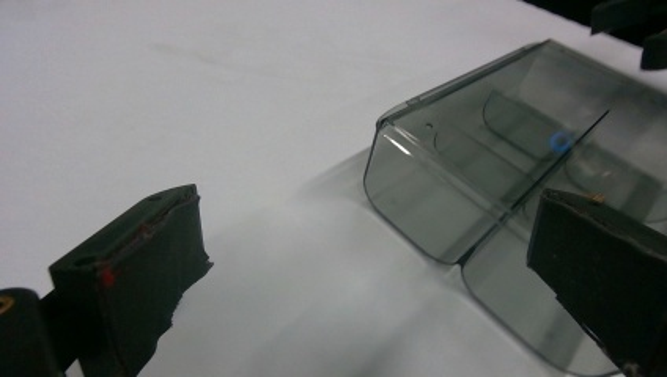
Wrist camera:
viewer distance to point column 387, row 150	15 cm
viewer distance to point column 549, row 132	24 cm
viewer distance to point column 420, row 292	15 cm
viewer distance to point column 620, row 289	7 cm
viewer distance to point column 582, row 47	38 cm
